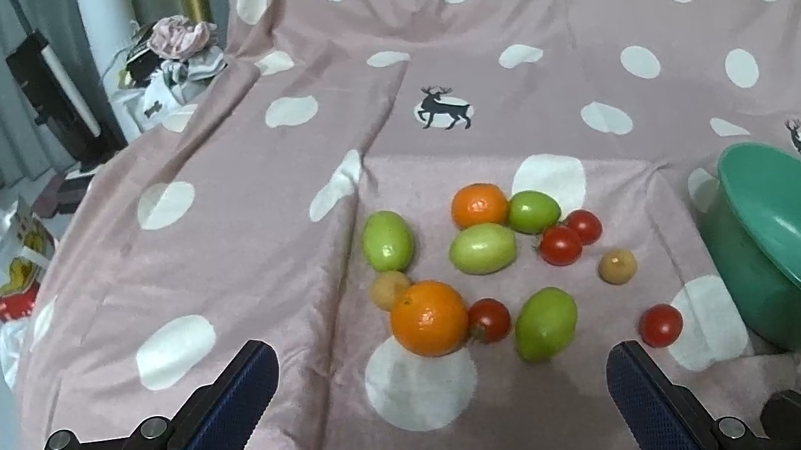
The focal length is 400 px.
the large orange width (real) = 1.8 in
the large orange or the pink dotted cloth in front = the large orange
